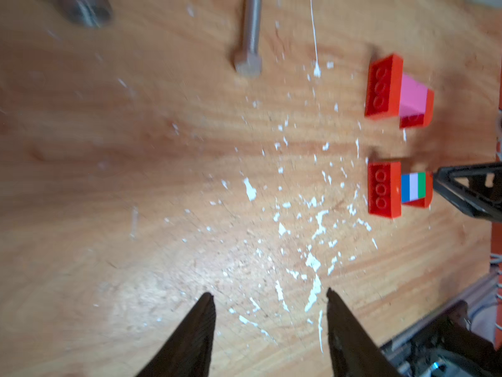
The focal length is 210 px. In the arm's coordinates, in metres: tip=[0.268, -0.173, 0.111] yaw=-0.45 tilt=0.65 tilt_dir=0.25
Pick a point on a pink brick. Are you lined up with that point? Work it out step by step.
Pink brick: at (413, 92)
Going straight down, the gripper lands at: (209, 239)
Gap right in the picture ≈ 0.245 m
Gap up in the picture ≈ 0.142 m
Picture right, in the arm's axes = (cos(yaw), sin(yaw)) = (cos(-0.45), sin(-0.45)) = (0.900, -0.435)
Picture up, in the arm's axes = (-sin(yaw), cos(yaw)) = (0.435, 0.900)
Move = gap right × picture right + gap up × picture up = 0.245 × (0.900, -0.435) + 0.142 × (0.435, 0.900) = (0.282, 0.021) m
Goal = tip + move = (0.268, -0.173) + (0.282, 0.021) = (0.550, -0.152) m
Length of the move = √(0.282² + 0.021²) = 0.283 m
Lined up (within 0.02 m)? 0.283 ≥ 0.02, so no
